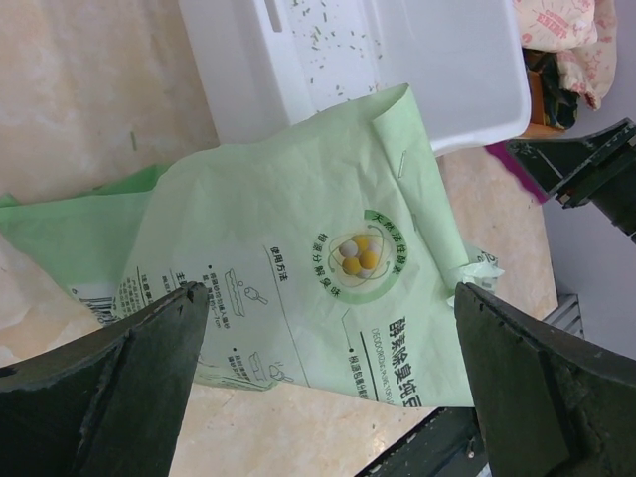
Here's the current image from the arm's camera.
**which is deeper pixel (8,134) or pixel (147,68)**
As for pixel (8,134) and pixel (147,68), the farther away is pixel (147,68).

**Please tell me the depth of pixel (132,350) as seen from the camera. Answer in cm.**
Pixel (132,350) has a depth from the camera of 9.4 cm.

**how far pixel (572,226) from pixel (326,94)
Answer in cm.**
The distance from pixel (572,226) to pixel (326,94) is 61.7 cm.

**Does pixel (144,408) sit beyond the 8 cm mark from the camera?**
Yes

